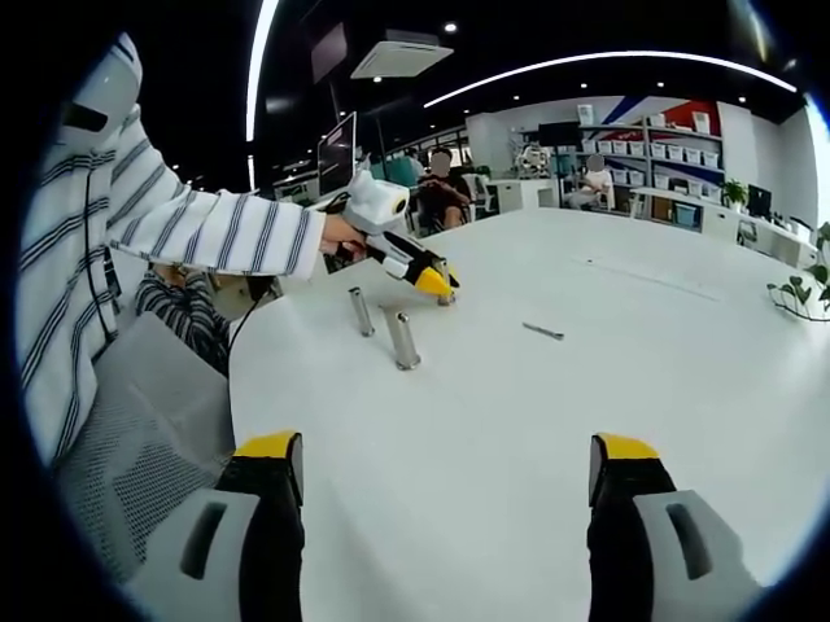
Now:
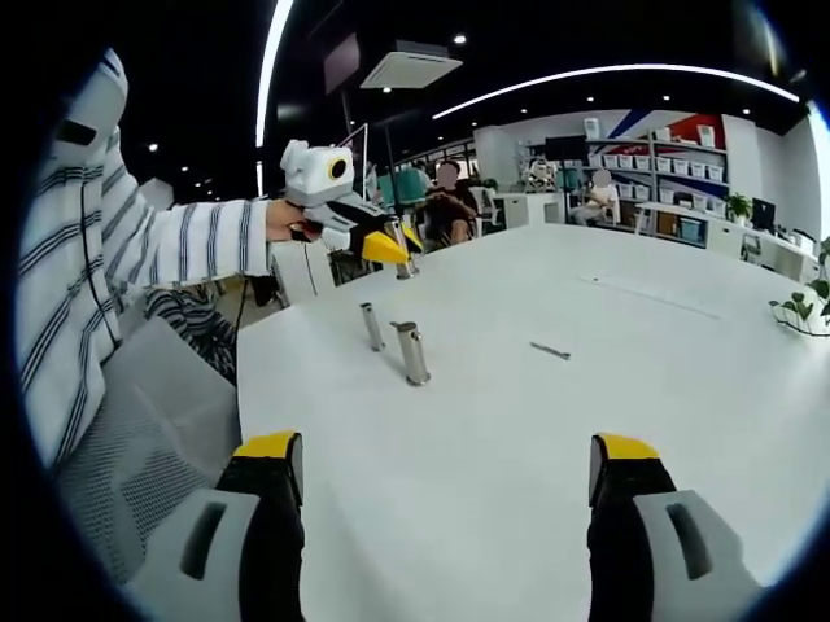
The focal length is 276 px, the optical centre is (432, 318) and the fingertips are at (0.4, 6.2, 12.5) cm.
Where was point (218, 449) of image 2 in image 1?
[209, 440]
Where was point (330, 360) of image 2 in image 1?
[321, 348]
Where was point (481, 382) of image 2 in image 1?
[473, 366]
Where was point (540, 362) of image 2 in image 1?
[534, 346]
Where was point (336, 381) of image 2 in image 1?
[328, 369]
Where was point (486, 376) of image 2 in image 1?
[479, 359]
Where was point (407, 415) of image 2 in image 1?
[400, 403]
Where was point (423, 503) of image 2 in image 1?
[416, 492]
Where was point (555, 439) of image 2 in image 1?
[550, 426]
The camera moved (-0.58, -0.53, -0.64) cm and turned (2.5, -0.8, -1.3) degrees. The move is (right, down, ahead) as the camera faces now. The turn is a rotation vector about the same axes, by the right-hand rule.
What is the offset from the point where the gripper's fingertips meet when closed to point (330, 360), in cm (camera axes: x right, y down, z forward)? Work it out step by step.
In image 1: (321, 348)
Lens distortion: small
With the camera's turn undone = (321, 348) rotated by (-2.5, 0.8, 1.3) degrees = (324, 358)
Disparity in x = 324 − 330 = -6 px, too small to triangulate
Estimated depth ≈ 34.5 cm
Right of the camera ≈ -13.6 cm
Down from the camera ≈ 5.7 cm
Offset = (right, down, depth) − fingertips = (-13.6, 5.7, 34.5) − (0.4, 6.2, 12.5) = (-14.0, -0.5, 22.0) cm
Between the fingers? no
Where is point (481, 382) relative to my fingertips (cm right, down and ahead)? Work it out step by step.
In image 1: (473, 366)
Lens distortion: small
With the camera's turn undone = (473, 366) rotated by (-2.5, 0.8, 1.3) degrees = (476, 380)
Disparity in x = 476 − 481 = -5 px, too small to triangulate
Estimated depth ≈ 26.5 cm
Right of the camera ≈ 4.9 cm
Down from the camera ≈ 6.4 cm
Offset = (right, down, depth) − fingertips = (4.9, 6.4, 26.5) − (0.4, 6.2, 12.5) = (4.5, 0.2, 14.0) cm
Between the fingers? no
